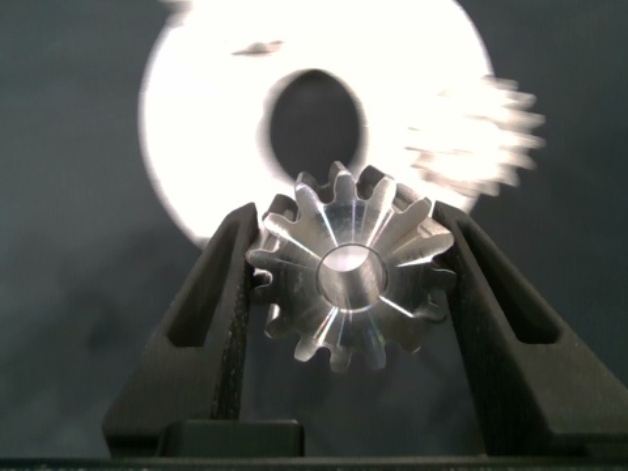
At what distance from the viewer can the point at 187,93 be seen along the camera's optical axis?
17.8cm

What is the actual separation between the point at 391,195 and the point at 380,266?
17 millimetres

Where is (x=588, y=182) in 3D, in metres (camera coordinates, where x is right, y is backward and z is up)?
(0.120, -0.189, 0.023)

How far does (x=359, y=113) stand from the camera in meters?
0.18

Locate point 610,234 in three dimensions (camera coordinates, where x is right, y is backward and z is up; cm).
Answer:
(13.4, -19.4, 0.0)

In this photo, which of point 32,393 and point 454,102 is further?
point 32,393

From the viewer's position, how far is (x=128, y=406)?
6.5 cm

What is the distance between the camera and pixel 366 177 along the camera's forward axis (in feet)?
0.34

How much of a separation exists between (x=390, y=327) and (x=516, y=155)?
11.3 cm

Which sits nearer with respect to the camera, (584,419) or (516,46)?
(584,419)

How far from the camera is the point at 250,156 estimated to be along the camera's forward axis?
18.5 centimetres

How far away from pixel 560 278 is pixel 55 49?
0.25 metres

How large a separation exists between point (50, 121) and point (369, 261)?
0.17 meters

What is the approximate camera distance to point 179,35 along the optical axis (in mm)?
174

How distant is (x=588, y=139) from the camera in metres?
0.18

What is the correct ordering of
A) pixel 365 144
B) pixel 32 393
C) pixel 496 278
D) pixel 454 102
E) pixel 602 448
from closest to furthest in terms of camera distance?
pixel 602 448 → pixel 496 278 → pixel 454 102 → pixel 365 144 → pixel 32 393

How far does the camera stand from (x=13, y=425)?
0.22m

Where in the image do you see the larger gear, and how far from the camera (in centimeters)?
(349,283), 10.0 centimeters
